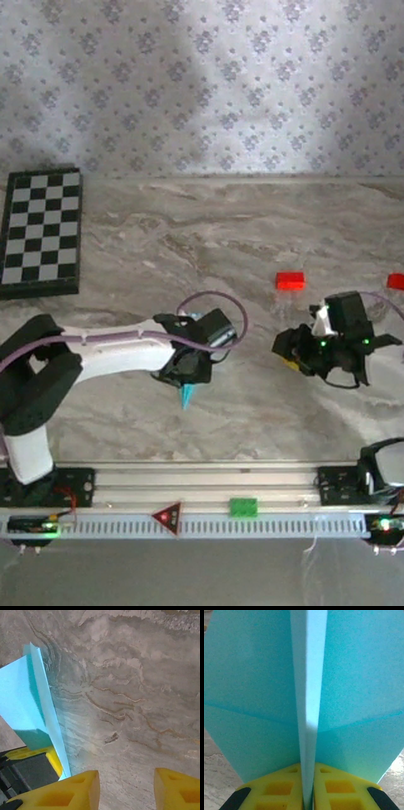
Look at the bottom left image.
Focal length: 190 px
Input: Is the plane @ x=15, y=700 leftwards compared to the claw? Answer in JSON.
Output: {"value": true}
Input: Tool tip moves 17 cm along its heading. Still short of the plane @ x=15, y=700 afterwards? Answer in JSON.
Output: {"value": false}
